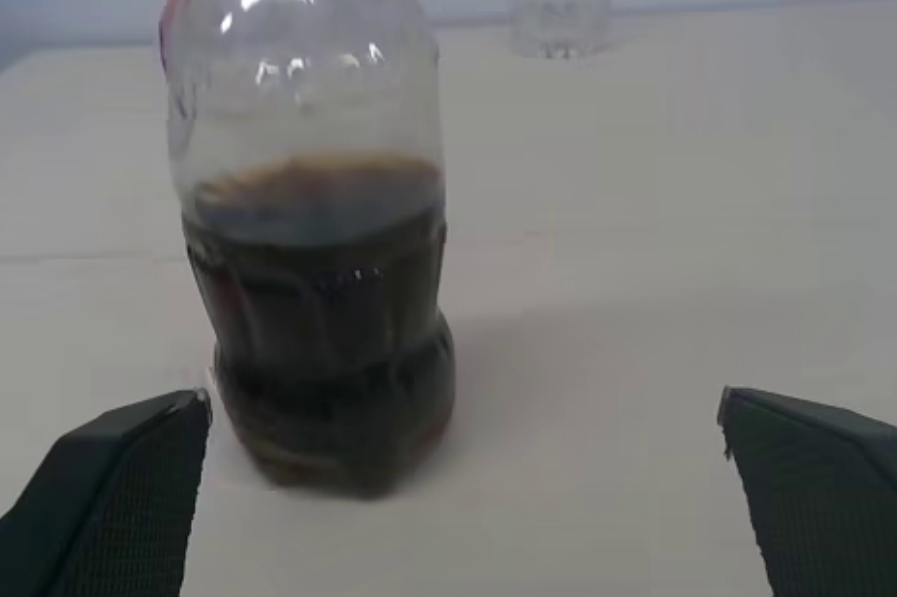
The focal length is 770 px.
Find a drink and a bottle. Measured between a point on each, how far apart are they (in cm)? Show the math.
Drink: pixel (316, 250), depth ≈ 16.7 cm
Bottle: pixel (298, 51), depth ≈ 15.8 cm
Difference across the image ≈ 4.0 cm
Depth difference = 16.7 - 15.8 = 0.9 cm
Total distance = √(difference across the image² + depth difference²) = √(4.0² + 0.9²) = 4.1 cm
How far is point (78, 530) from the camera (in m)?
0.064
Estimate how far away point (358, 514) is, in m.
0.186
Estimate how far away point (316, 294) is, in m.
0.171
